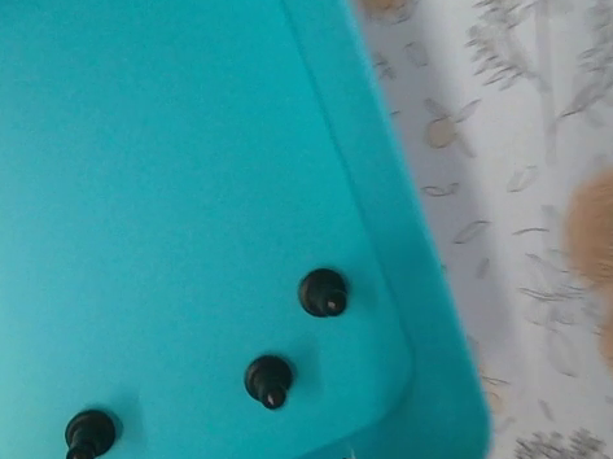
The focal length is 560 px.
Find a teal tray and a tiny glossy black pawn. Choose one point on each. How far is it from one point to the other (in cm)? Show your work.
Teal tray: pixel (48, 178), depth: about 16.7 cm
Tiny glossy black pawn: pixel (270, 376), depth: about 18.2 cm
Difference in the image plane: about 9.1 cm
Depth difference = 18.2 - 16.7 = 1.5 cm
Total distance = sqrt(difference in the image plane^2 + depth difference^2) = sqrt(9.1^2 + 1.5^2) = 9.2 cm
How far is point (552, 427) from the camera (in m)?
0.21
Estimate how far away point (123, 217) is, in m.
0.17
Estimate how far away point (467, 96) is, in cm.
18.0
